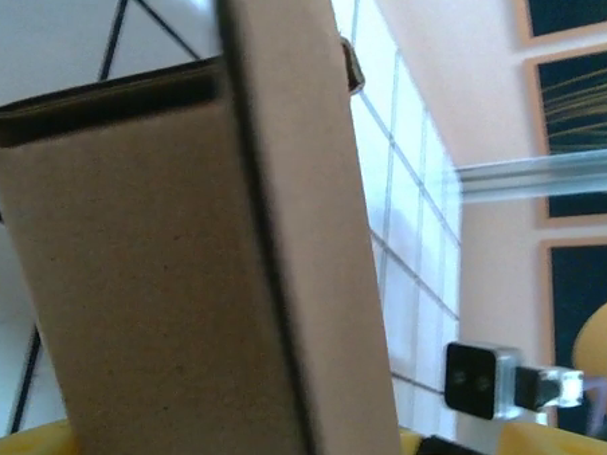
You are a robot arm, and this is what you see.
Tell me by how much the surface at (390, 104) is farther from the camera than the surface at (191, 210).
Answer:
41.7 cm
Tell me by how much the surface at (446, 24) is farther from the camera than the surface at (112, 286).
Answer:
46.1 cm
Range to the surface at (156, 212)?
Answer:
6.7 cm
